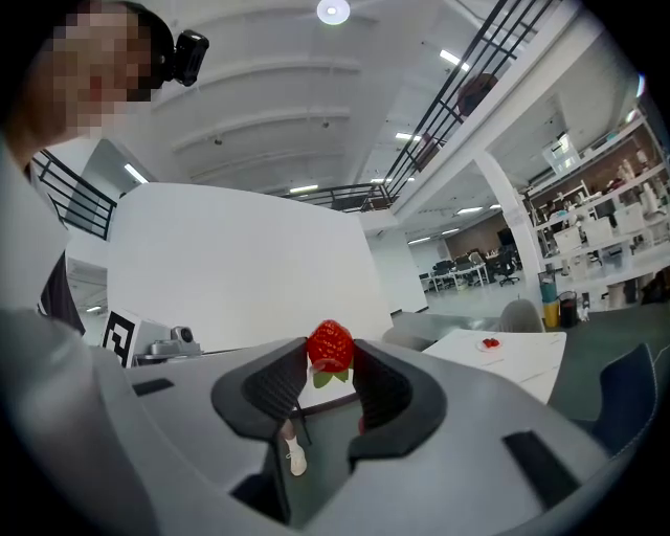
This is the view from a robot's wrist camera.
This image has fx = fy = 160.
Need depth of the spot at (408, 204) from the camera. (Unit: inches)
124.8 in, roughly.

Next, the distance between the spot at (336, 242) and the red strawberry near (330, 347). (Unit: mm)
I'd say 1602 mm.

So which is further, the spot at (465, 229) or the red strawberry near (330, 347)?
The spot at (465, 229), I'd say.

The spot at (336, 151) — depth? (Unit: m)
It's about 4.675 m away.

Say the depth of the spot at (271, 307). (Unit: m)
Around 1.236 m.

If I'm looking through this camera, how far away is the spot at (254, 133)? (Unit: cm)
331.5 cm or so.

